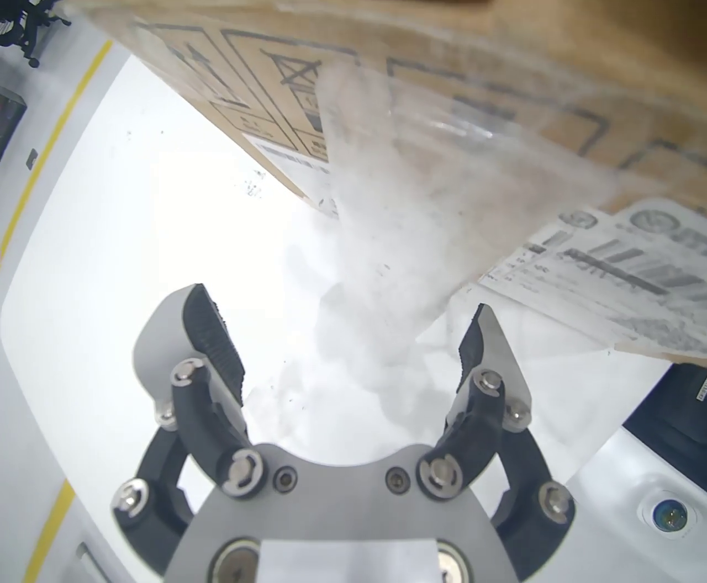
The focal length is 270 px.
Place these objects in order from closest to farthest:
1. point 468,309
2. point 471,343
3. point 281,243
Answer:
point 471,343 < point 468,309 < point 281,243

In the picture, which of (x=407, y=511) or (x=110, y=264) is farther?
(x=110, y=264)

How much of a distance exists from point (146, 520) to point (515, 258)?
0.136 meters

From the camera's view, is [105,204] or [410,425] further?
[105,204]

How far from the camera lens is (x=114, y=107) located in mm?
292

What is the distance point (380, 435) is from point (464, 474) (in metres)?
0.138

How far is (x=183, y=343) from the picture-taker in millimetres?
86

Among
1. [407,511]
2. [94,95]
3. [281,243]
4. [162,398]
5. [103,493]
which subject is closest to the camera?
[407,511]

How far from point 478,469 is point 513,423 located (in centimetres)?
2.4

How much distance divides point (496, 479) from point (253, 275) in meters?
0.231

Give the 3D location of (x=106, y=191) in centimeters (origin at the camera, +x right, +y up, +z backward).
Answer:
(-27.0, 11.6, -28.4)

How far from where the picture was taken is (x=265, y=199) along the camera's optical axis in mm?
225

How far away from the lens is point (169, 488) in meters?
0.069

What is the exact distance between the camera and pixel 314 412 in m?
0.202

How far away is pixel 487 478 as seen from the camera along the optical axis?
166 mm

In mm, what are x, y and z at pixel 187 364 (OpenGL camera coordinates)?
(-50, -22, -82)

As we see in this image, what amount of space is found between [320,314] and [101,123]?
1.207 ft

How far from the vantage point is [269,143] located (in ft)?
0.354

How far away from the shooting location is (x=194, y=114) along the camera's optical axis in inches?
10.05

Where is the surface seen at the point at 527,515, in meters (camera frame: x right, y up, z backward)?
(0.046, -0.056, -0.062)

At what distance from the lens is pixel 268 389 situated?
0.700ft

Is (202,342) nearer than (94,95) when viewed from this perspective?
Yes

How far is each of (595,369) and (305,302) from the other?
0.197 metres
